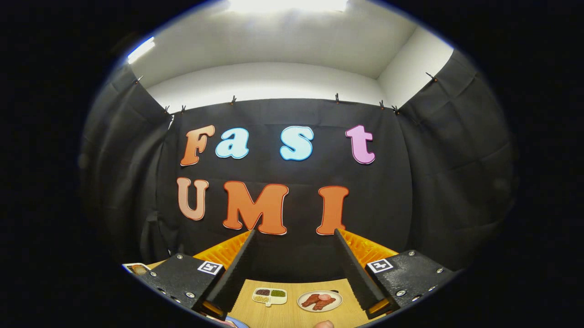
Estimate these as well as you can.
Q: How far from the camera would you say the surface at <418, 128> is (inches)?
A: 31.5 inches.
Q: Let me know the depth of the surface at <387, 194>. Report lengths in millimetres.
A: 798 millimetres.
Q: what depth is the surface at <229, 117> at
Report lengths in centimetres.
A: 99.3 centimetres.
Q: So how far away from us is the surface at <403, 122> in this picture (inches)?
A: 35.6 inches.
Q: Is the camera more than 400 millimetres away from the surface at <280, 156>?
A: Yep.
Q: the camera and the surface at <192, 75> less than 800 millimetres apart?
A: Nope.
